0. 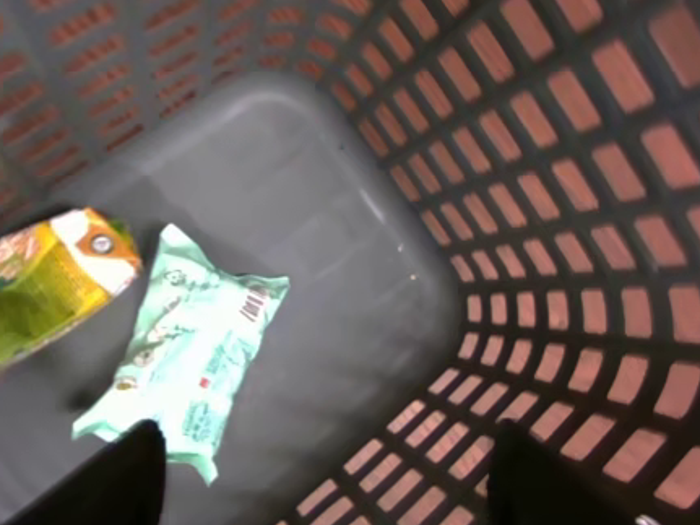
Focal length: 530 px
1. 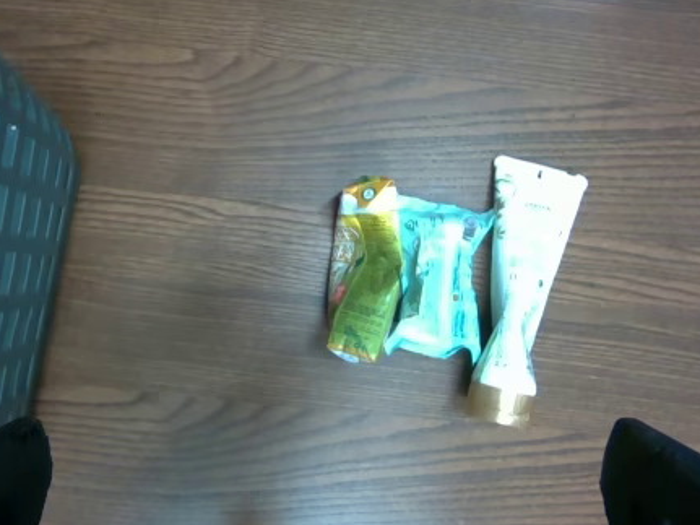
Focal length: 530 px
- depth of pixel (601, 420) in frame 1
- 45.1 cm
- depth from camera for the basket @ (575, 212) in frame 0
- 24.9 cm
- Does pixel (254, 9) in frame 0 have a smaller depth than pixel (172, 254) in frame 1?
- Yes
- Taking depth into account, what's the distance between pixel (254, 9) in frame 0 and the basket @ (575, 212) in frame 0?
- 17.9 cm
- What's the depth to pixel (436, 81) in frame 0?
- 26.4 cm
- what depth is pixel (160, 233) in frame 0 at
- 30.9 cm
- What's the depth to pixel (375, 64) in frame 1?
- 44.7 cm
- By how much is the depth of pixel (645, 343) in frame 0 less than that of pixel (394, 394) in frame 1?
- 19.4 cm
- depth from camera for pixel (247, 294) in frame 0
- 30.2 cm
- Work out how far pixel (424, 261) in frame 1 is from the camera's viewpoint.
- 40.9 cm
